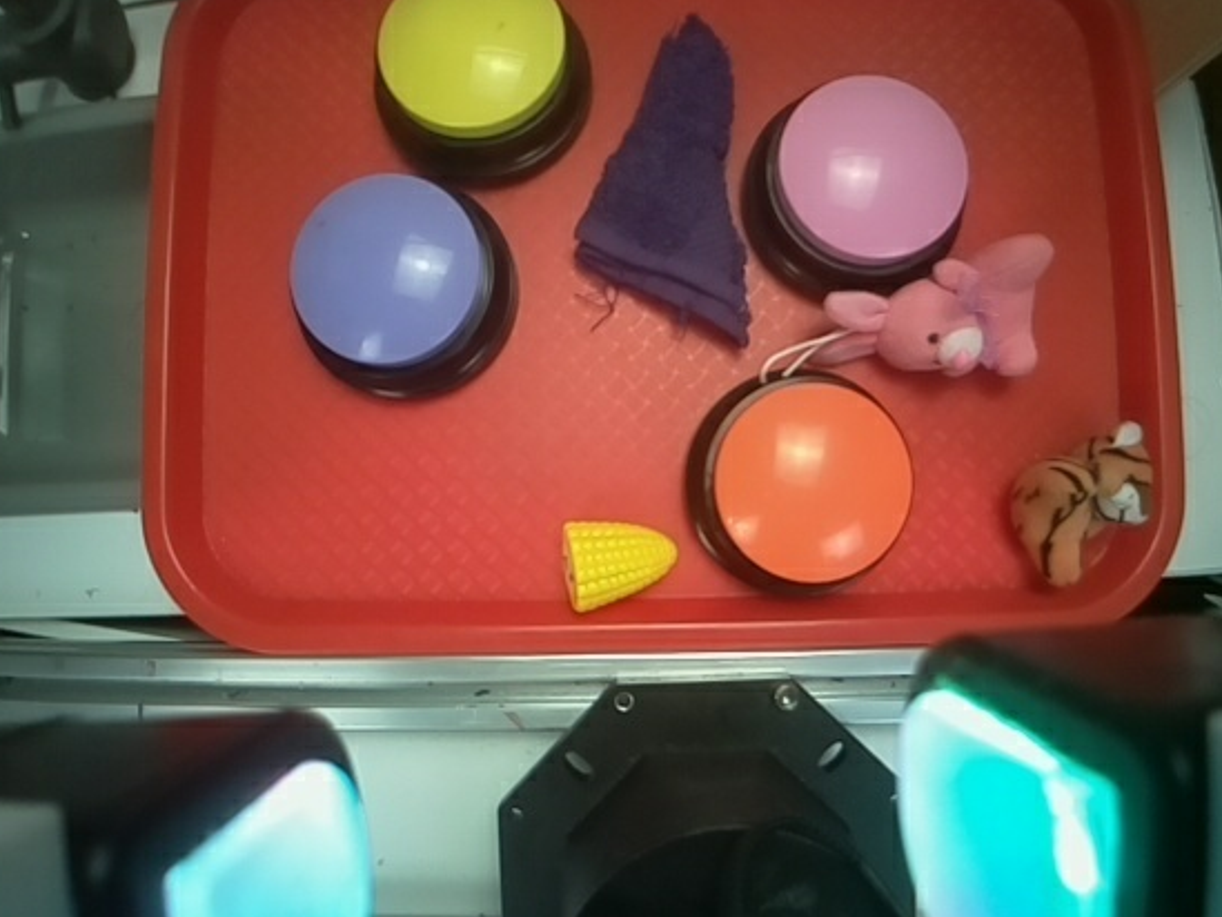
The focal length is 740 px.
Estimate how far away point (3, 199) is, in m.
0.299
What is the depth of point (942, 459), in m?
0.285
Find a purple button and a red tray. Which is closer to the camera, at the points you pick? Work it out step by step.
Purple button: at (390, 277), depth ≈ 26.0 cm
Red tray: at (326, 517), depth ≈ 29.0 cm
Depths: 26.0 < 29.0
Closer to the camera: purple button
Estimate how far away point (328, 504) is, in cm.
29.0
